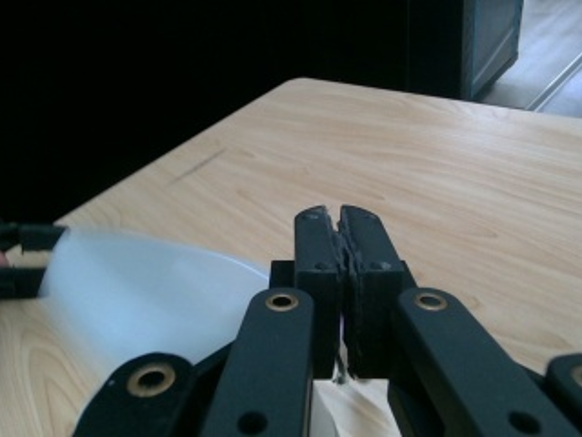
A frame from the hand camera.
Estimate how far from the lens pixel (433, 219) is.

Roughly 311mm from the viewpoint.

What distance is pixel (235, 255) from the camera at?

Roughly 336mm.

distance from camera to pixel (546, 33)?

The depth is 2045mm.

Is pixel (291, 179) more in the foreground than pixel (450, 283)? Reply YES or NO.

NO

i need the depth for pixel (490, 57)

Depth: 1603mm.

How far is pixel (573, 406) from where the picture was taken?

51mm or so.

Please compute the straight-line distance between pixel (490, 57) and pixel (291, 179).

approx 1584mm

